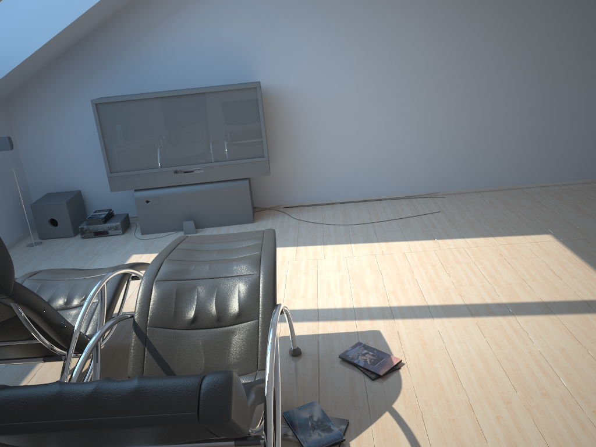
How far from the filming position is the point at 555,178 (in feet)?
19.0

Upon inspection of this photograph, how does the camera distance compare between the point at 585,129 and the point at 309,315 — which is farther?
the point at 585,129

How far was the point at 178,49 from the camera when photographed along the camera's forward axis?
5465mm

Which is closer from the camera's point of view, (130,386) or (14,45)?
(130,386)

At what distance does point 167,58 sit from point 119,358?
11.3ft

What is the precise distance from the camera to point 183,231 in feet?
18.1

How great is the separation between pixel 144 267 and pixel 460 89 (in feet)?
12.6

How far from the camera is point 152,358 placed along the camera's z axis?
8.00 feet

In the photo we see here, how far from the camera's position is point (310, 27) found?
535 cm

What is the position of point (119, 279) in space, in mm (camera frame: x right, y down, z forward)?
(-1073, 337, 3093)

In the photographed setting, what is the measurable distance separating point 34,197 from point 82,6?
242 cm

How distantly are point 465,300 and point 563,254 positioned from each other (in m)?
1.14

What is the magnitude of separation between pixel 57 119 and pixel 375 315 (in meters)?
4.31

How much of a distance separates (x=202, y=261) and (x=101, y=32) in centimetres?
374

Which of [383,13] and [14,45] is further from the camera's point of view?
[383,13]

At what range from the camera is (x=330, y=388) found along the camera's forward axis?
109 inches

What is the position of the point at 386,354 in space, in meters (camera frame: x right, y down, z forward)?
(0.51, 0.75, 2.98)

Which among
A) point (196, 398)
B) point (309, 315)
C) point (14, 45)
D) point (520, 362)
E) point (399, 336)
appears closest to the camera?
point (196, 398)

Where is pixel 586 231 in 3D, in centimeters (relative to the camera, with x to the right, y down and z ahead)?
(250, 7, 448)

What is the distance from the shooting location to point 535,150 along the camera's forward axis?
5701mm

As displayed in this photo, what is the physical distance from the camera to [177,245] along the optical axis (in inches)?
120

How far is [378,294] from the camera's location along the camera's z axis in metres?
3.74

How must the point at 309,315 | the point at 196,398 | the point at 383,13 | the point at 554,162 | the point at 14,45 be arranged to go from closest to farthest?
the point at 196,398, the point at 309,315, the point at 14,45, the point at 383,13, the point at 554,162
